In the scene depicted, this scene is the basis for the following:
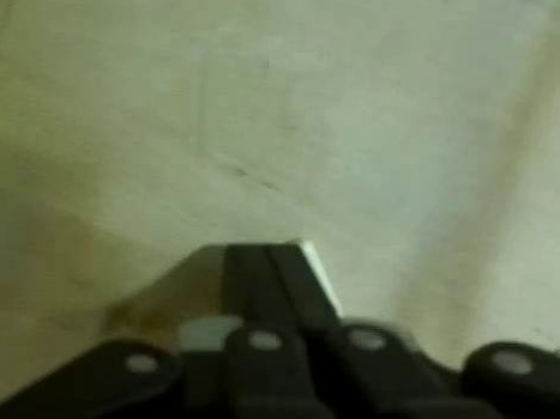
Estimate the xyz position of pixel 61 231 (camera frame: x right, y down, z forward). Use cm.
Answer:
(-4.2, 0.4, 16.8)

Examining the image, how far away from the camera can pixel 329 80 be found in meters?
0.168

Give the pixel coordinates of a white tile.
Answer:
(319, 278)

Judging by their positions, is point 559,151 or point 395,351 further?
point 559,151

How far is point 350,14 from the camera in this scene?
0.165 meters

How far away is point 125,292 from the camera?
0.574 ft

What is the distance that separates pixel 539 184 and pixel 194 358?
0.085 metres

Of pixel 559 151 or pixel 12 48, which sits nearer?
pixel 12 48

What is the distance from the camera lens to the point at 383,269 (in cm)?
18.4

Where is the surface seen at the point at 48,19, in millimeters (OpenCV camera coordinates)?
(-41, -34, 154)

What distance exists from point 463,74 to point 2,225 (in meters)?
0.091

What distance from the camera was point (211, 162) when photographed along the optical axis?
16.9 centimetres

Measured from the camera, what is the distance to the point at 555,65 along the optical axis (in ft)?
0.577

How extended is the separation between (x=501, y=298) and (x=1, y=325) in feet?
0.333

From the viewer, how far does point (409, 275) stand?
185 mm

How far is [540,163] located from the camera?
0.182m

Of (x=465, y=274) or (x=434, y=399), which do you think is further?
(x=465, y=274)

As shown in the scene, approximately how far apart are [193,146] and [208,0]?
2.7cm
